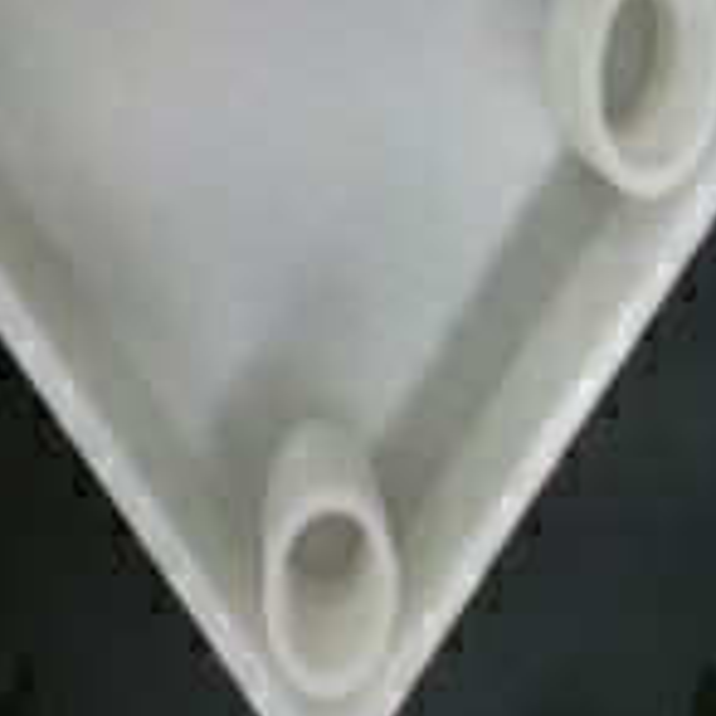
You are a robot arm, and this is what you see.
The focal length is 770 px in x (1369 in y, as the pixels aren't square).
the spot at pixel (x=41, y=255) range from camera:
7 in
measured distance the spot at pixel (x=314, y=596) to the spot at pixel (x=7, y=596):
3 in
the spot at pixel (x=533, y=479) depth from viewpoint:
7 in
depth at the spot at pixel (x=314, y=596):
8 in
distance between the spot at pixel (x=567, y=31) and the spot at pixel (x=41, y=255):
5 in
